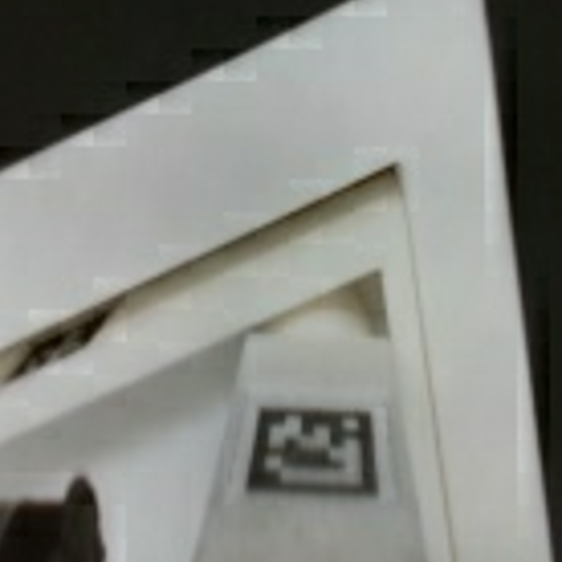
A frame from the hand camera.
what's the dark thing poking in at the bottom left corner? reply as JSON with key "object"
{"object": "gripper finger"}
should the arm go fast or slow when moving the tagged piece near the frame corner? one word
Slow
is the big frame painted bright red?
No, the frame is white.
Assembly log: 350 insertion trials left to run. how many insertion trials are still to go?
There are 350 insertion trials left.
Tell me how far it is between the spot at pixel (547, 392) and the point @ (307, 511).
Approx. 95mm
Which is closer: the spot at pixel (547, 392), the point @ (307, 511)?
The point @ (307, 511)
